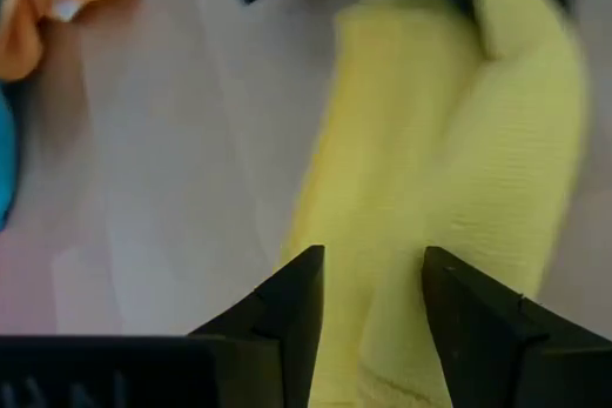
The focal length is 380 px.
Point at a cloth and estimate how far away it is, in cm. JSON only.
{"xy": [446, 159], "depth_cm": 12.4}
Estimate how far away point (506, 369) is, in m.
0.06
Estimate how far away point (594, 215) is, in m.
0.13
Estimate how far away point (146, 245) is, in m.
0.20
